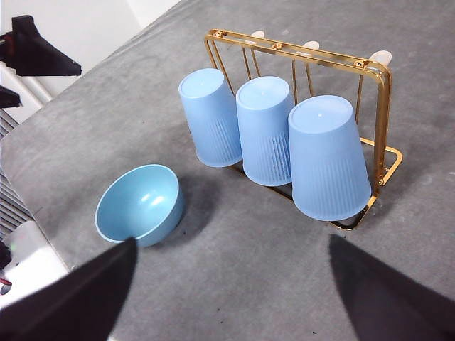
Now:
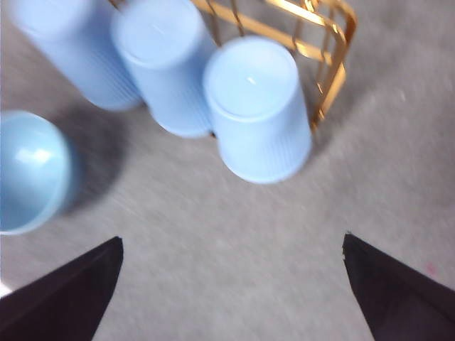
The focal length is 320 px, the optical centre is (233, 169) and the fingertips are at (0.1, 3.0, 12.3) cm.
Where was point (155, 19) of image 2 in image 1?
[260, 88]
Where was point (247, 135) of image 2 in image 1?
[315, 150]
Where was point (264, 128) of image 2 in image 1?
[328, 143]
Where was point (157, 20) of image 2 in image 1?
[262, 89]
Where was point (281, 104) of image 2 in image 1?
[341, 124]
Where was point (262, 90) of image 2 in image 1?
[327, 119]
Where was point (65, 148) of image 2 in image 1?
[177, 192]
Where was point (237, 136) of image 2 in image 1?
[308, 152]
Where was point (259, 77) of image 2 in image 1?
[326, 112]
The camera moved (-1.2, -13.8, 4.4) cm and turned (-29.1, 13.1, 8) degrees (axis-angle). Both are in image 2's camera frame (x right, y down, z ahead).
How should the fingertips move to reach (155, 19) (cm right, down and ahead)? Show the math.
Match in image 1: (260, 88)
Lens distortion: small
Corrected for the turn = (260, 88) rotated by (29.1, -13.1, -8) degrees = (151, -134)
Parallax in y = -134 - 19 = -153 px
Pixels from centre = -134 - 169 = -303 px
Depth = (focal length · move down - pixels from centre · move ahead) / parallax = (320 · (-13.8) - (-303) · 4.4) / (-153) = (-4416 - (-1333.2)) / (-153) = -3082.8 / (-153) = 20.1 cm
Right of the camera = (x - centre x) · depth / focal length = (155 - 233) · 20.1 / 320 = -4.9 cm
Down from the camera = (y - centre y) · depth / focal length = (19 - 169) · 20.1 / 320 = -9.4 cm
Offset = (right, down, depth) - fingertips = (-4.9, -9.4, 20.1) - (0.1, 3.0, 12.3) = (-5.0, -12.4, 7.8) cm
Between the fingers? no
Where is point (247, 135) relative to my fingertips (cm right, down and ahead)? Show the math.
Match in image 1: (315, 150)
Lens distortion: small
Corrected for the turn = (315, 150) rotated by (29.1, -13.1, -8) degrees = (230, -40)
Parallax in y = -40 - 135 = -175 px
Pixels from centre = -40 - 169 = -209 px
Depth = (focal length · move down - pixels from centre · move ahead) / parallax = (320 · (-13.8) - (-209) · 4.4) / (-175) = (-4416 - (-919.6)) / (-175) = -3496.4 / (-175) = 20.0 cm
Right of the camera = (x - centre x) · depth / focal length = (247 - 233) · 20.0 / 320 = 0.9 cm
Down from the camera = (y - centre y) · depth / focal length = (135 - 169) · 20.0 / 320 = -2.1 cm
Offset = (right, down, depth) - fingertips = (0.9, -2.1, 20.0) - (0.1, 3.0, 12.3) = (0.8, -5.1, 7.7) cm
Between the fingers? no
